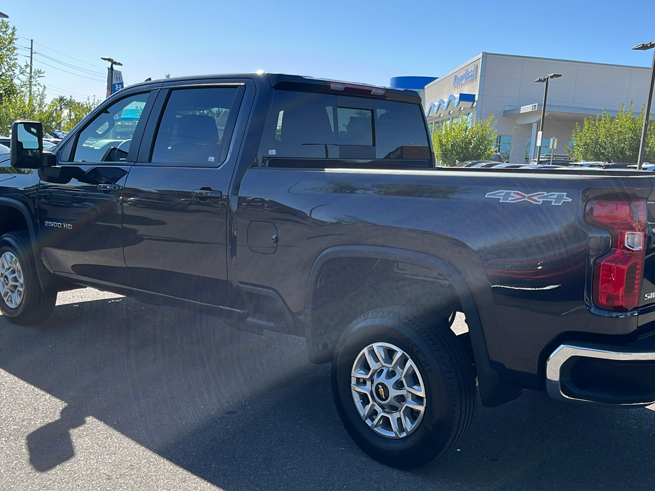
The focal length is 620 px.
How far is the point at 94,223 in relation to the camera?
15.3 feet

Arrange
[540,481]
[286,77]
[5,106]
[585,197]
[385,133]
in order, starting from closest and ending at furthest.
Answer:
[585,197]
[540,481]
[286,77]
[385,133]
[5,106]

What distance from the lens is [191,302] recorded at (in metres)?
4.15

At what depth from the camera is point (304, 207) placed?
3426mm

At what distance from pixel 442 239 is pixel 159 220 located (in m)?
2.09

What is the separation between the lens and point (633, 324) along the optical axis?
8.29 feet

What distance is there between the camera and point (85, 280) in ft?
16.2

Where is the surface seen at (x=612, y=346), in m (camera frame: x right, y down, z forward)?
(1.18, 0.42, 2.50)

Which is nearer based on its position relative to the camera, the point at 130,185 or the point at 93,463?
the point at 93,463

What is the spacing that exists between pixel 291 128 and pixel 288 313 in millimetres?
1229

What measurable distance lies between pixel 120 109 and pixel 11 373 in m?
2.07

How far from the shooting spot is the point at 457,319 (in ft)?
19.5

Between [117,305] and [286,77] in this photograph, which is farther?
[117,305]

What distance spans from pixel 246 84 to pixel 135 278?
1.60 metres

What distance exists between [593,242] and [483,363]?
764 millimetres

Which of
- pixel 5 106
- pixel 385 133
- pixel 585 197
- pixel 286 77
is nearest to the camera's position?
pixel 585 197

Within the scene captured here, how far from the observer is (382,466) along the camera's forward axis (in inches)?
128

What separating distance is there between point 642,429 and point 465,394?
1553 millimetres

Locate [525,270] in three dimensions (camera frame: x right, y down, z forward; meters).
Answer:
(0.86, 0.11, 2.64)

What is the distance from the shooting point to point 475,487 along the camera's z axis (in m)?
3.03

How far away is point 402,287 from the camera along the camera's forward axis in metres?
3.47

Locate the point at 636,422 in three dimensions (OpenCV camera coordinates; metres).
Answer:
(1.95, 1.12, 3.81)
